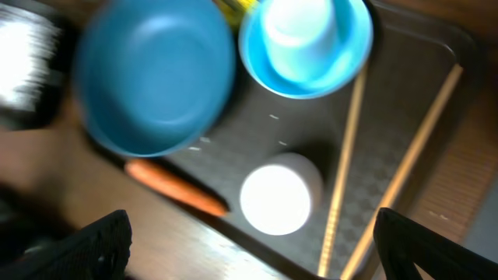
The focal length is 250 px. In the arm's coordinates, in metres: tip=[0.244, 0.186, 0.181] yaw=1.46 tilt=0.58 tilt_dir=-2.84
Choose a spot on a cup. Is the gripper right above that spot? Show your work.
Cup: at (298, 23)
Going straight down, the gripper lands at: (282, 196)
Offset right in the image ≈ 0.015 m
Offset up in the image ≈ 0.136 m
Image right, in the arm's axes = (cos(yaw), sin(yaw)) = (cos(1.46), sin(1.46)) = (0.111, 0.994)
Image up, in the arm's axes = (-sin(yaw), cos(yaw)) = (-0.994, 0.111)
Move = offset right · image right + offset up · image up = 0.015 · (0.111, 0.994) + 0.136 · (-0.994, 0.111) = (-0.134, 0.030) m
New position = tip + move = (0.244, 0.186) + (-0.134, 0.030) = (0.110, 0.216) m
Distance to move = √((-0.134)² + 0.030²) = 0.137 m
Lined up (within 0.02 m)? 0.137 ≥ 0.02, so no
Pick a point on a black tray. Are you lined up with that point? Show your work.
Black tray: at (263, 128)
Going straight down, the gripper lands at: (282, 196)
Offset right in the image ≈ -0.031 m
Offset up in the image ≈ 0.066 m
Image right, in the arm's axes = (cos(yaw), sin(yaw)) = (cos(1.46), sin(1.46)) = (0.111, 0.994)
Image up, in the arm's axes = (-sin(yaw), cos(yaw)) = (-0.994, 0.111)
Move = offset right · image right + offset up · image up = -0.031 · (0.111, 0.994) + 0.066 · (-0.994, 0.111) = (-0.069, -0.023) m
New position = tip + move = (0.244, 0.186) + (-0.069, -0.023) = (0.175, 0.163) m
Distance to move = √((-0.069)² + (-0.023)²) = 0.073 m
Lined up (within 0.02 m)? 0.073 ≥ 0.02, so no
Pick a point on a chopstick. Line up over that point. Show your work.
Chopstick: at (419, 141)
Going straight down, the gripper lands at: (282, 196)
Offset right in the image ≈ 0.125 m
Offset up in the image ≈ 0.048 m
Image right, in the arm's axes = (cos(yaw), sin(yaw)) = (cos(1.46), sin(1.46)) = (0.111, 0.994)
Image up, in the arm's axes = (-sin(yaw), cos(yaw)) = (-0.994, 0.111)
Move = offset right · image right + offset up · image up = 0.125 · (0.111, 0.994) + 0.048 · (-0.994, 0.111) = (-0.034, 0.130) m
New position = tip + move = (0.244, 0.186) + (-0.034, 0.130) = (0.210, 0.316) m
Distance to move = √((-0.034)² + 0.130²) = 0.134 m
Lined up before moving (within 0.02 m)? 0.134 ≥ 0.02, so no
